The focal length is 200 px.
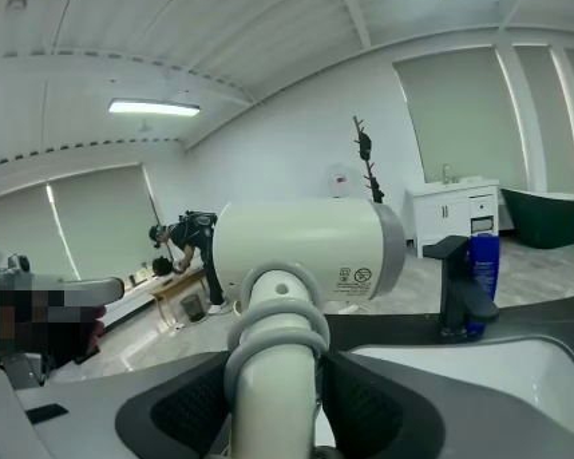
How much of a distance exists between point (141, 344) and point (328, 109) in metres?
3.785

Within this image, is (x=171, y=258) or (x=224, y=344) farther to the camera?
(x=171, y=258)

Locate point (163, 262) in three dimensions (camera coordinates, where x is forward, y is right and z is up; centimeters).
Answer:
(317.1, -215.2, -55.2)

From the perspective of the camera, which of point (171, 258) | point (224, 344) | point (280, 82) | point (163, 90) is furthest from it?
point (171, 258)

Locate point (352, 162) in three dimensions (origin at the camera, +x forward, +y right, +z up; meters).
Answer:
(2.657, 0.888, 0.920)

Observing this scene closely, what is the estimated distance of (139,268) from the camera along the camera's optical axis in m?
3.006

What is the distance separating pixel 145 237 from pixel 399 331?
392.3 cm

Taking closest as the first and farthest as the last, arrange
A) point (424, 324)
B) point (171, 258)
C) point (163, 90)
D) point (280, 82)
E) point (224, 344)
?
point (424, 324), point (224, 344), point (163, 90), point (280, 82), point (171, 258)

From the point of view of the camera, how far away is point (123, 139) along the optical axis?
267.9 cm

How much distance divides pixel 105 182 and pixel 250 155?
8.130 feet

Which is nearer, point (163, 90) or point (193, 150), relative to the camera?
point (163, 90)

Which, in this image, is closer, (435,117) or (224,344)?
(224,344)

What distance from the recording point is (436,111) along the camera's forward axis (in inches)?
79.43

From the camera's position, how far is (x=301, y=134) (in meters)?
2.871

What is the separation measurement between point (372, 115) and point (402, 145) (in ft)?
1.751

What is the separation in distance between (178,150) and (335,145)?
3041 mm

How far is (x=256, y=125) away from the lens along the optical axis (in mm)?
3140

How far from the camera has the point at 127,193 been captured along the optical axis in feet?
9.690

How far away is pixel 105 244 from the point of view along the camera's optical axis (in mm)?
2565

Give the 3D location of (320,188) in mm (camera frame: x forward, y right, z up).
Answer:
(2949, 490, 613)

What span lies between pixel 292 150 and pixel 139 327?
11.008ft

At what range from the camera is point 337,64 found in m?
2.367

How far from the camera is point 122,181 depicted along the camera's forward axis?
287.5 centimetres
